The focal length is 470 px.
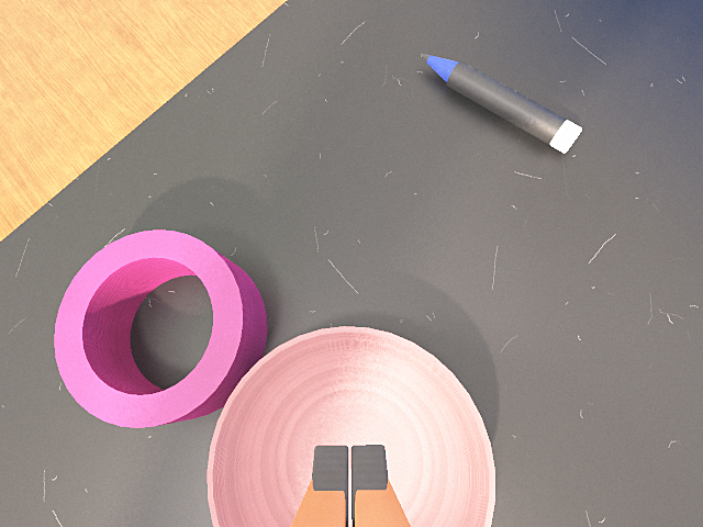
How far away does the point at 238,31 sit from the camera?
1352 millimetres

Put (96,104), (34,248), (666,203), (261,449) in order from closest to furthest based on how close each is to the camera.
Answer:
(261,449), (666,203), (34,248), (96,104)

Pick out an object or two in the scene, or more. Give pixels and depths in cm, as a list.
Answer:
- marker [506, 102]: 30.4 cm
- bowl [350, 408]: 28.2 cm

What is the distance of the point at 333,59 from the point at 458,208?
144mm

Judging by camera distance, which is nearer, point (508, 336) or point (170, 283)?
point (508, 336)

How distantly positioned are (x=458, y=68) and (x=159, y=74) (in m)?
1.27

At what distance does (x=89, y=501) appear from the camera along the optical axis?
0.29 meters

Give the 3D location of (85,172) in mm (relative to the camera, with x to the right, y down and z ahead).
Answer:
(-194, -66, 345)

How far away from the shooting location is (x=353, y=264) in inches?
12.10

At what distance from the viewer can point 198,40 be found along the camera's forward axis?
4.462 ft

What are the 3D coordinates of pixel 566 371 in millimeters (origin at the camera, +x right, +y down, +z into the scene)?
(126, 64, 278)

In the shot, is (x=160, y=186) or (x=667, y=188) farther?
(x=160, y=186)

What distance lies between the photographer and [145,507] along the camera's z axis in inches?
11.24

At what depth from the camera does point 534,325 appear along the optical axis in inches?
11.27

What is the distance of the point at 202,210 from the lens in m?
0.33

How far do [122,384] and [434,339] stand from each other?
0.18 m

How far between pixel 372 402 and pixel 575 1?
1.015 ft

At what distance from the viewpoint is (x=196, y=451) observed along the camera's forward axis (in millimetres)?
290
